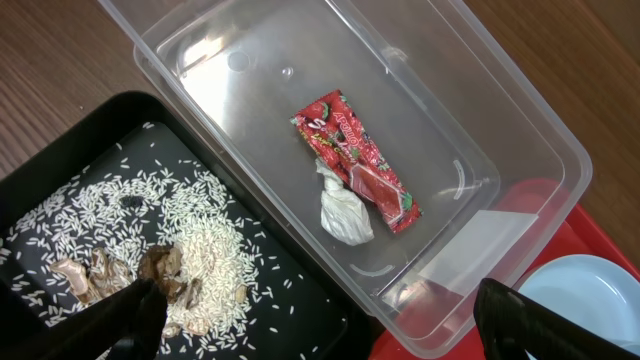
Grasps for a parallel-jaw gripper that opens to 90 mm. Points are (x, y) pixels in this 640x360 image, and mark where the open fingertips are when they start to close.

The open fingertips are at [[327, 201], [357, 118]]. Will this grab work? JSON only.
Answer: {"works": false, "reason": "finger_hits_object"}

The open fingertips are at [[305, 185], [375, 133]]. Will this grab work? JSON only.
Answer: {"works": true}

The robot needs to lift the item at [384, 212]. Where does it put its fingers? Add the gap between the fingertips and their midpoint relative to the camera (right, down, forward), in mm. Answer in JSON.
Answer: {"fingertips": [[302, 179], [380, 139]], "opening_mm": 82, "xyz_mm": [20, -20, 292]}

